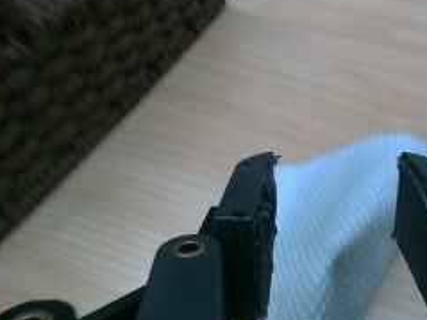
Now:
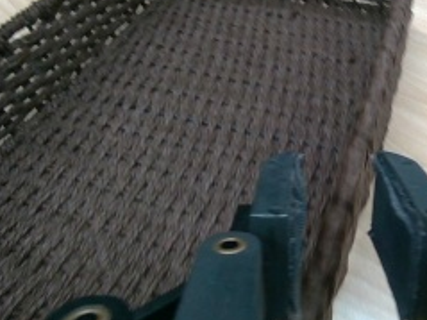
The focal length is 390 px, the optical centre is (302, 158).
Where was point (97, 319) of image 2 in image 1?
on the gripper
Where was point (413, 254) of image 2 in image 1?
on the gripper
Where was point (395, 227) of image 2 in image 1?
on the gripper
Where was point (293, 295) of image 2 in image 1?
on the gripper
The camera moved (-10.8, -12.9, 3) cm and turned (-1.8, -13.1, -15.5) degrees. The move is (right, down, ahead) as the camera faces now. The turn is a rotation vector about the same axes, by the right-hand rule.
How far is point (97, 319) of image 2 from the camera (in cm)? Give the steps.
In image 1: it moves with the camera, so can't triangulate
Estimated depth ≈ 5.8 cm
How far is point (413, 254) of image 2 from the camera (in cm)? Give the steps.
In image 1: it moves with the camera, so can't triangulate
Estimated depth ≈ 7.6 cm
